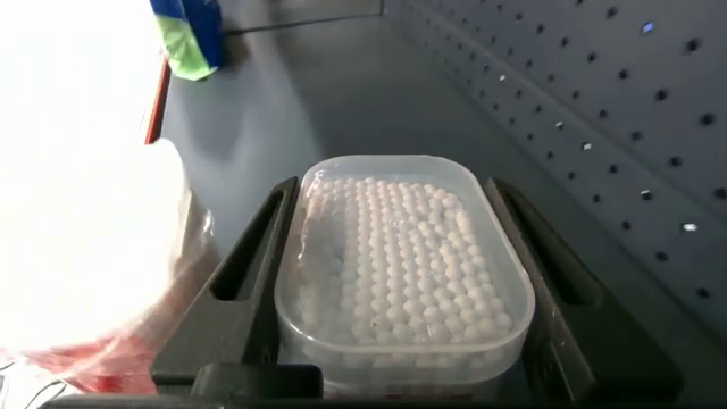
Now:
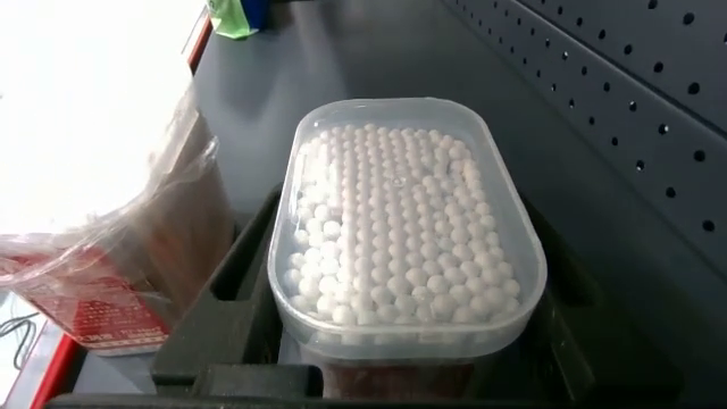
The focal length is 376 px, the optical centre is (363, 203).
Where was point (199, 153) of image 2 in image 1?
[198, 229]
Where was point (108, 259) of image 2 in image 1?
[142, 340]
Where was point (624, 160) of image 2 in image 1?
[561, 168]
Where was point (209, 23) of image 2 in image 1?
[167, 64]
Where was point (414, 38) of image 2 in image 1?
[367, 59]
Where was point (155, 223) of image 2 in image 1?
[175, 303]
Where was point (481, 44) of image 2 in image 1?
[429, 60]
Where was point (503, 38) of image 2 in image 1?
[449, 56]
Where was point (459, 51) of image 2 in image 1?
[410, 70]
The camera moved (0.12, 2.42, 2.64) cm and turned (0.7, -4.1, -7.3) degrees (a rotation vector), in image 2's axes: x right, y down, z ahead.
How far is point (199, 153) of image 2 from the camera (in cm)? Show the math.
Match in image 1: (198, 229)
Lens distortion: small
With the camera's turn undone = (198, 229) rotated by (-0.7, 4.1, 7.3) degrees = (227, 214)
Shift in y = 214 - 153 = 61 px
Pixels from centre = 214 - 203 = 11 px
Depth = (focal length × move down - pixels from centre × move ahead) / shift = (376 × 2.42 - 11 × 2.64) / 61 = (909.92 - 29.04) / 61 = 880.88 / 61 = 14.4 cm
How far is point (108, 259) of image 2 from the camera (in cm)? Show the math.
Match in image 1: (142, 340)
Lens distortion: small
With the camera's turn undone = (142, 340) rotated by (-0.7, 4.1, 7.3) degrees = (161, 313)
Shift in y = 313 - 259 = 54 px
Pixels from centre = 313 - 203 = 110 px
Depth = (focal length × move down - pixels from centre × move ahead) / shift = (376 × 2.42 - 110 × 2.64) / 54 = (909.92 - 290.4) / 54 = 619.52 / 54 = 11.5 cm
